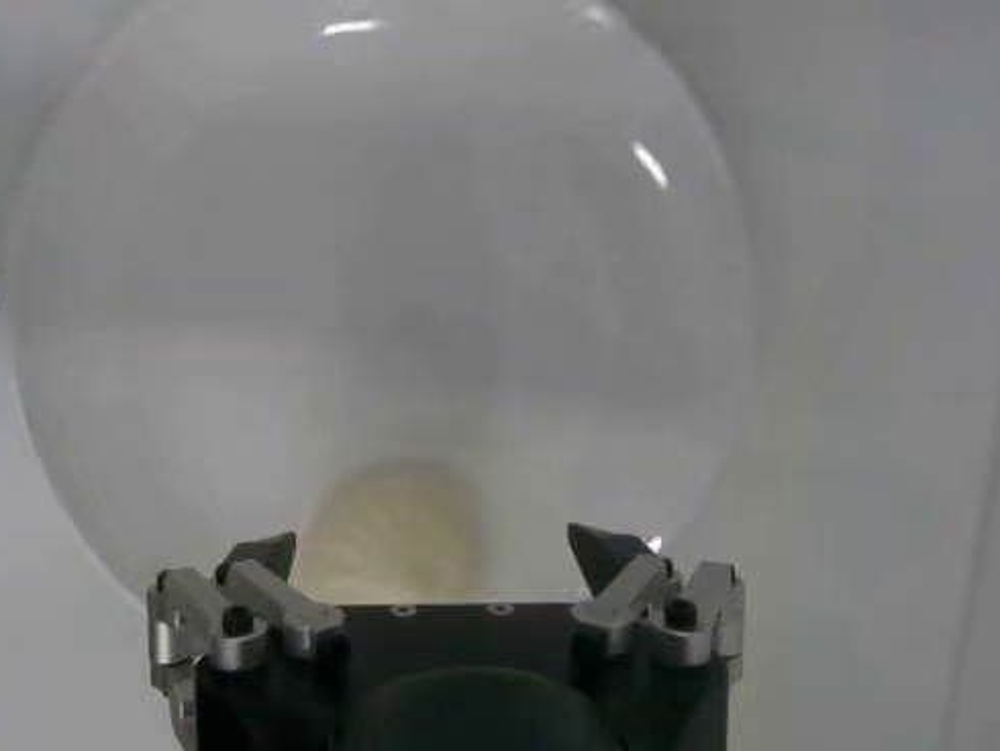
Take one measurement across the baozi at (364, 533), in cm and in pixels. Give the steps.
Real span ~ 8.5 cm
Opposite edges: (298, 533), (482, 533)
Span in the image = 482 - 298 = 184 px
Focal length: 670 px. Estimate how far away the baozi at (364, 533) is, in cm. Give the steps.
Depth = focal length * real span / span in the image = 670 * 8.5 / 184 = 31.0 cm
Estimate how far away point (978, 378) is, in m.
0.35
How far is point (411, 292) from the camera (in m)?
0.29
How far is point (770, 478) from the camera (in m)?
0.34
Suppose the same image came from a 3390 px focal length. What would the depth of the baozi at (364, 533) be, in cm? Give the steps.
Depth = focal length * real span / span in the image = 3390 * 8.5 / 184 = 156.6 cm
